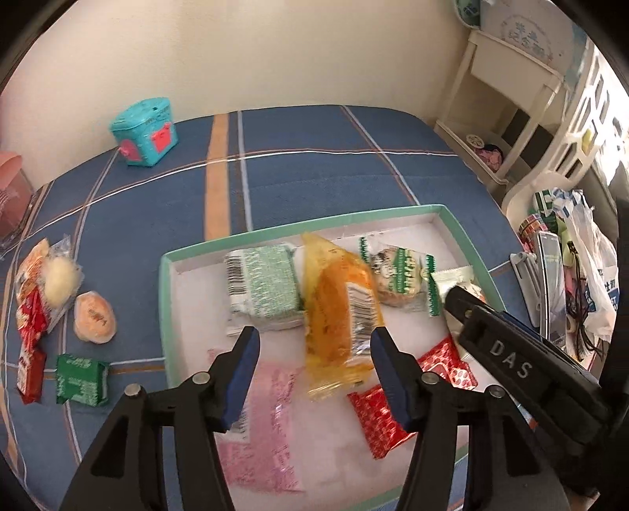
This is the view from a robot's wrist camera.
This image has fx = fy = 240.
1. Ignore everything else; how wide is the green-edged cake packet near (263, 288)?
51 mm
2. Which one is farther, camera-wise: the green-edged cake packet near (263, 288) or the pink packet near (254, 451)?
The green-edged cake packet
